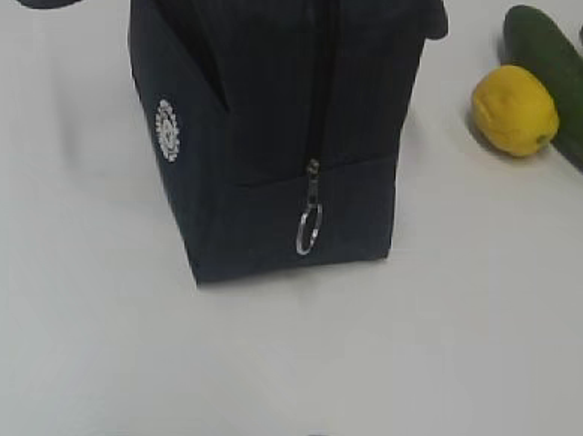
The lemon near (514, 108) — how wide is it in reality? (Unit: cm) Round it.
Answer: approximately 6 centimetres
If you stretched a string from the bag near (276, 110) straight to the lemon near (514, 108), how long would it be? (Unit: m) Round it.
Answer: approximately 0.22 metres
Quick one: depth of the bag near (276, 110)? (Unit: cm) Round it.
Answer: approximately 33 centimetres
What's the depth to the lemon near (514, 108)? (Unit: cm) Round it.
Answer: approximately 47 centimetres
